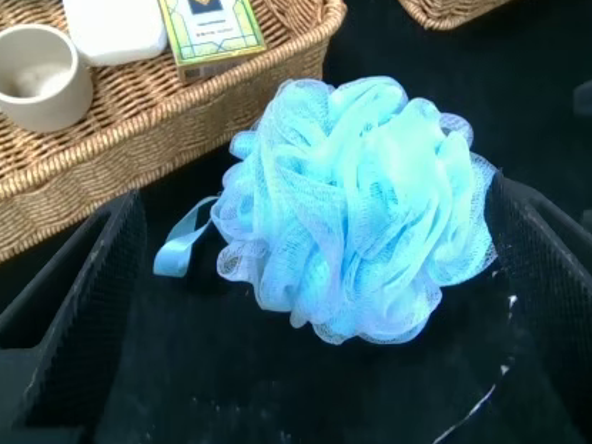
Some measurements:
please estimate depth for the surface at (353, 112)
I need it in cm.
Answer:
About 20.7cm
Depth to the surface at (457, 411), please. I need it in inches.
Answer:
About 10.5in
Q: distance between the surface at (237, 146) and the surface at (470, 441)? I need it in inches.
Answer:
About 8.2in
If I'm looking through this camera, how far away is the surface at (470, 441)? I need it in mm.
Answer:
About 263mm
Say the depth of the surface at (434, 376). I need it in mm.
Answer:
About 273mm
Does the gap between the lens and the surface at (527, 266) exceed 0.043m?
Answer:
Yes
